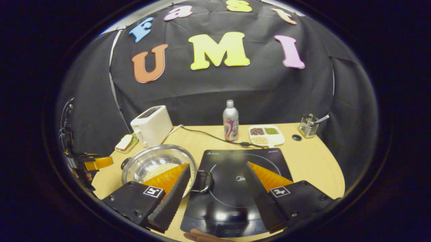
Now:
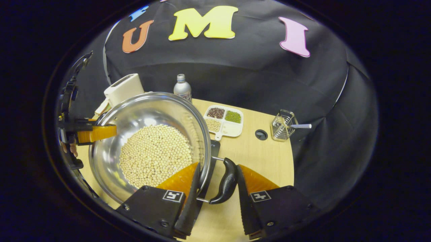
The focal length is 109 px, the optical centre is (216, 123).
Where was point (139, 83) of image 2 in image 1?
[168, 116]
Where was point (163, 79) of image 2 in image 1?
[192, 111]
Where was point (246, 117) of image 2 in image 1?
[280, 129]
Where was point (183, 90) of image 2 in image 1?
[233, 115]
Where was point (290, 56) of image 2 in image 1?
[292, 71]
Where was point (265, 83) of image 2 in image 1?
[281, 99]
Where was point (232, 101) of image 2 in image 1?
[262, 120]
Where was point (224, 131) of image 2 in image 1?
[272, 142]
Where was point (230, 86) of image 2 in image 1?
[256, 108]
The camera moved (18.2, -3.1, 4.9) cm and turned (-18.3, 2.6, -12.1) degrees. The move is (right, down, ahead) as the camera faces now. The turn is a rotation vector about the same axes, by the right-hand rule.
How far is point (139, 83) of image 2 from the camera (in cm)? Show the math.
In image 1: (168, 116)
Lens distortion: too large to triangulate
Depth by eye ≈ 48.3 cm
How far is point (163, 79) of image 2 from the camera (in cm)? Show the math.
In image 1: (192, 111)
Lens distortion: too large to triangulate
Depth by eye ≈ 58.0 cm
